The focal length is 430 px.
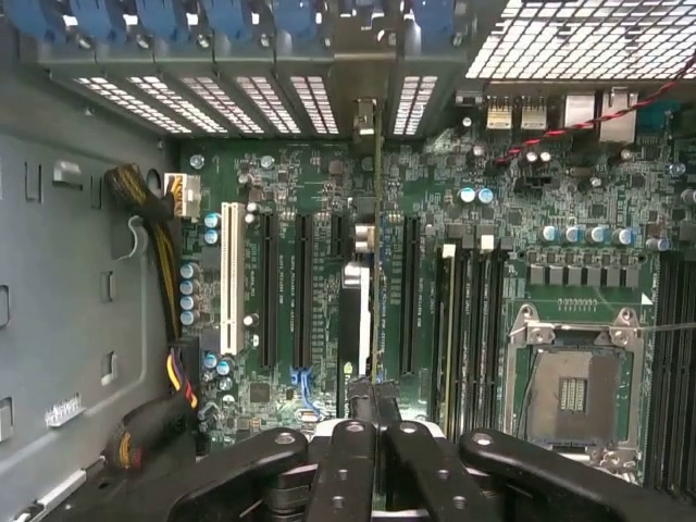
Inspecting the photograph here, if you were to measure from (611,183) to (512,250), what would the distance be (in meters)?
0.073

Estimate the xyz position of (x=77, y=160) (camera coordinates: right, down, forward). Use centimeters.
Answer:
(-11.0, -4.3, 17.4)

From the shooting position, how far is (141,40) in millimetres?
136

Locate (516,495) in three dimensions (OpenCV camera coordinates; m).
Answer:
(0.038, 0.051, 0.094)

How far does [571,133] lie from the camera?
219 millimetres

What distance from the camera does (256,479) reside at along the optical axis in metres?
0.092

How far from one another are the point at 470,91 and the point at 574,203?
0.288 ft

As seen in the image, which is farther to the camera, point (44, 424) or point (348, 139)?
point (348, 139)

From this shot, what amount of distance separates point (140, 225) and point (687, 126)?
0.292m

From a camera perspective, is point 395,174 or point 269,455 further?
point 395,174

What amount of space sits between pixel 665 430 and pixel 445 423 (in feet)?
0.408

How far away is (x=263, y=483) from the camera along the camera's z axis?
0.307ft

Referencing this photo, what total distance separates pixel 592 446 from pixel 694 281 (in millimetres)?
108

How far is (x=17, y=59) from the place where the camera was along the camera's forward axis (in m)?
0.142

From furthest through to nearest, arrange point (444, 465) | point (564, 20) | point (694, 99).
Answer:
point (694, 99) > point (564, 20) > point (444, 465)

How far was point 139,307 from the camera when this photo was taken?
22.3cm

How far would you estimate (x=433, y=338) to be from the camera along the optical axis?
245mm

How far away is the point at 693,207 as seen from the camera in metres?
0.234

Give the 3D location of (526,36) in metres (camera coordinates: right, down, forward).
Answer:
(0.067, -0.085, 0.157)

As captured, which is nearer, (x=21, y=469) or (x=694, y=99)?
(x=21, y=469)

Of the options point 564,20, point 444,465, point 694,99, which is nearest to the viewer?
point 444,465

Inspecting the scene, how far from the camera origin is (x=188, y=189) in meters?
0.232

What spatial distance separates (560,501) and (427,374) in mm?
161
